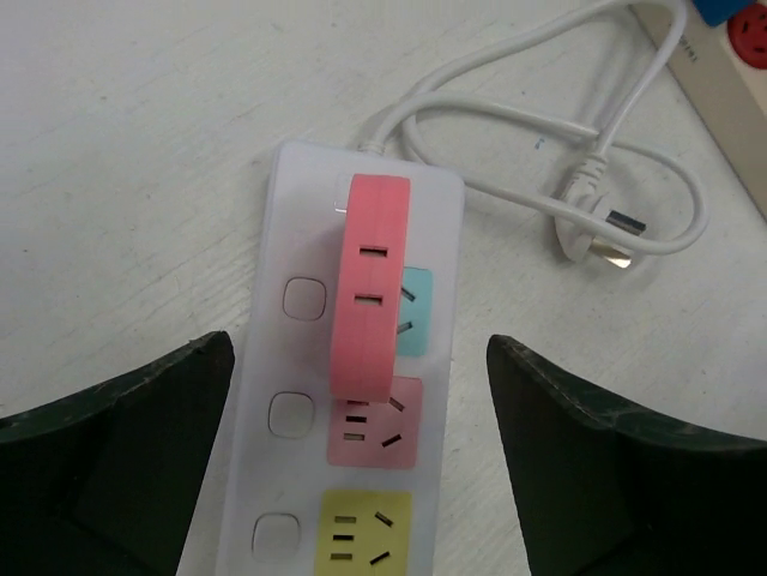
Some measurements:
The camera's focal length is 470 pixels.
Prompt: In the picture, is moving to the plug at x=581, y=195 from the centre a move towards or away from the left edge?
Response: away from

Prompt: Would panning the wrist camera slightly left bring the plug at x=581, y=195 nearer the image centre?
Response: no

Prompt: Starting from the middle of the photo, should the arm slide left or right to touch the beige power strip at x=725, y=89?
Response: right

